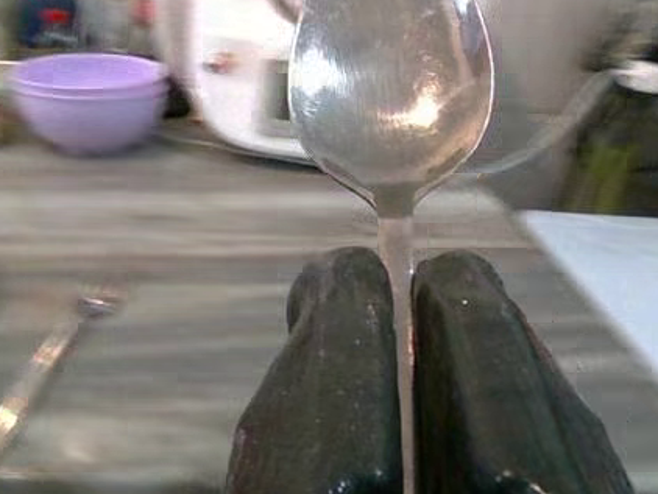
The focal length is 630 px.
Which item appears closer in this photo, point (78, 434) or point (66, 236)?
point (78, 434)

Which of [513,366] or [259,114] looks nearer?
[513,366]

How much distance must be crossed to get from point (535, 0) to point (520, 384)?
0.920m

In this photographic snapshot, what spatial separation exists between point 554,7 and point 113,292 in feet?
2.496

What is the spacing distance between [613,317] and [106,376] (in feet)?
1.002

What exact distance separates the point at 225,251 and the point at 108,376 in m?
0.152

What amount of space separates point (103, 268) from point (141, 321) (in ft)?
0.231

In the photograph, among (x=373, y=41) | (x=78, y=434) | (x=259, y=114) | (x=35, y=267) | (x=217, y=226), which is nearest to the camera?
(x=373, y=41)

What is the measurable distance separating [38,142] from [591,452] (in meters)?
0.663

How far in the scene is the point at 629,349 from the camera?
0.360 metres

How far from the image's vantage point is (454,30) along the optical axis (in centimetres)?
12.3

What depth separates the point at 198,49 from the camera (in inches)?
24.67

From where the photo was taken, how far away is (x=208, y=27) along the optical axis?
0.634 metres

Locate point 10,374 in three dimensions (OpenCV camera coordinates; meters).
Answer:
(-0.148, 0.059, 0.293)

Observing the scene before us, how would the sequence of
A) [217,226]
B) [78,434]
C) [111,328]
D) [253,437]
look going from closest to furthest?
1. [253,437]
2. [78,434]
3. [111,328]
4. [217,226]

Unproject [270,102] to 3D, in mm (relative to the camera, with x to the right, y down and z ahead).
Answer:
(-56, -141, 610)

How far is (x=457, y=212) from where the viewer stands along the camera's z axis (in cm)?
54.3

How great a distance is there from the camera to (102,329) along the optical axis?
0.334 meters

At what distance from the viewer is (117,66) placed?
646mm

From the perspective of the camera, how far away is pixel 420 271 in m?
0.092

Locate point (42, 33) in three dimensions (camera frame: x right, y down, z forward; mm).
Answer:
(-344, -257, 754)

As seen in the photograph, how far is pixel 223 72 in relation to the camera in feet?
2.031

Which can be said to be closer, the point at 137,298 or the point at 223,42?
the point at 137,298
